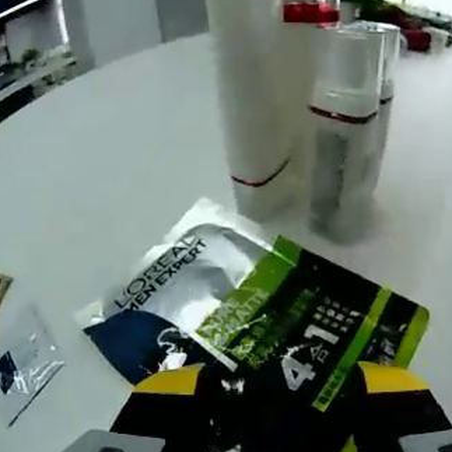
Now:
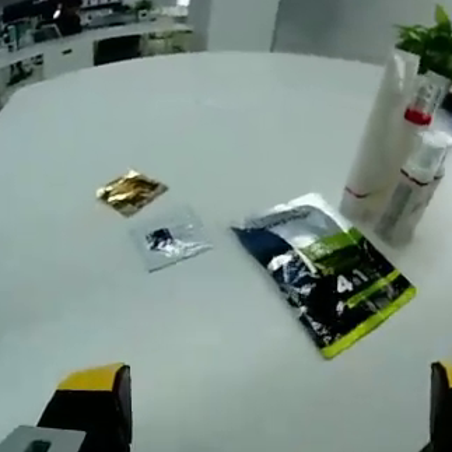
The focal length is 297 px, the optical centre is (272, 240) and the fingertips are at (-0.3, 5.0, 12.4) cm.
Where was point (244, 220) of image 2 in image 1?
[103, 302]
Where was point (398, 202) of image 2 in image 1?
[330, 167]
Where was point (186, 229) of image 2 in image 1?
[30, 343]
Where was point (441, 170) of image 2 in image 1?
[387, 85]
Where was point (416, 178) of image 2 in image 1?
[347, 113]
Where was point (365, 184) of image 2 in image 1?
[260, 158]
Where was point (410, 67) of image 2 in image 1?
out of view
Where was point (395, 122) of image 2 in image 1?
[261, 26]
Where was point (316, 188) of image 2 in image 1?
[203, 191]
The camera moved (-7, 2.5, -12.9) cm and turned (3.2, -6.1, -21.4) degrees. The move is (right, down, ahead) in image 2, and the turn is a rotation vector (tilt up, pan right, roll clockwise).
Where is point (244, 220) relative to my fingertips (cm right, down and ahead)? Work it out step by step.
Match in image 1: (103, 302)
Lens distortion: too large to triangulate
Depth by eye ≈ 29.3 cm
Right of the camera = (x − centre x) × depth / focal length = (244 − 272) × 29.3 / 297 = -2.8 cm
Down from the camera = (y − centre y) × depth / focal length = (220 − 240) × 29.3 / 297 = -2.0 cm
Offset = (right, down, depth) − fingertips = (-2.8, -2.0, 29.3) − (-0.3, 5.0, 12.4) = (-2.5, -7.0, 16.9) cm
Is that point where the fingertips would close? no
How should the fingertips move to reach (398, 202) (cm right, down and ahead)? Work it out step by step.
Match in image 1: (330, 167)
Lens distortion: too large to triangulate
Depth by eye ≈ 26.8 cm
Right of the camera ≈ 12.2 cm
Down from the camera ≈ -3.8 cm
Offset = (right, down, depth) − fingertips = (12.2, -3.8, 26.8) − (-0.3, 5.0, 12.4) = (12.5, -8.8, 14.4) cm
Is that point where the fingertips would close? no
